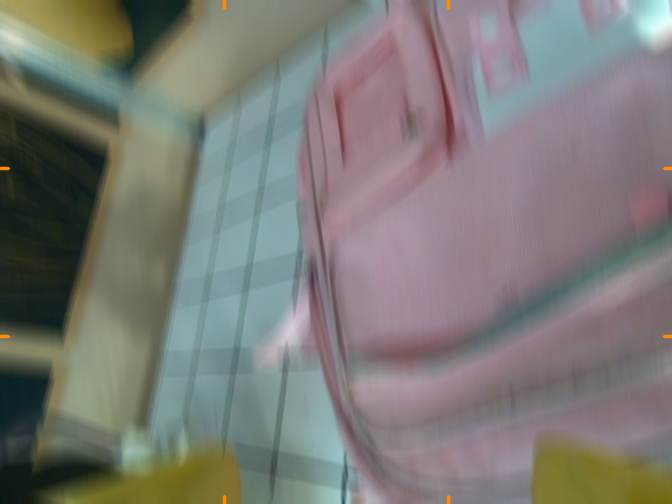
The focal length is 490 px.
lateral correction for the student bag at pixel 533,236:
right
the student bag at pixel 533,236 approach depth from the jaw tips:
0.150 m
